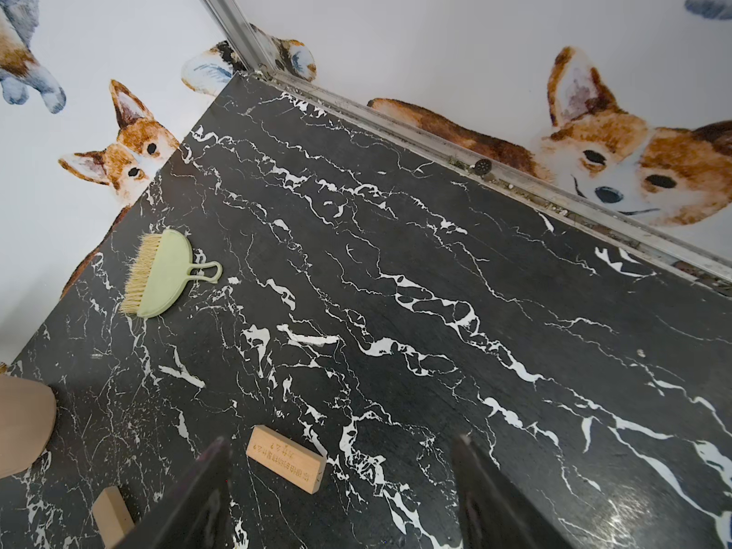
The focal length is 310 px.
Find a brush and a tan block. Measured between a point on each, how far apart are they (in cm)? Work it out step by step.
Brush: pixel (160, 275), depth ~ 41.8 cm
Tan block: pixel (285, 456), depth ~ 27.6 cm
Gap in the image plane ~ 24.9 cm
Depth gap = 41.8 - 27.6 = 14.2 cm
Distance = sqrt(gap in the image plane**2 + depth gap**2) = sqrt(24.9**2 + 14.2**2) = 28.7 cm
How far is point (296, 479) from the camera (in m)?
0.27
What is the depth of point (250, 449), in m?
0.29
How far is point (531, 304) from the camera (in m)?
0.25
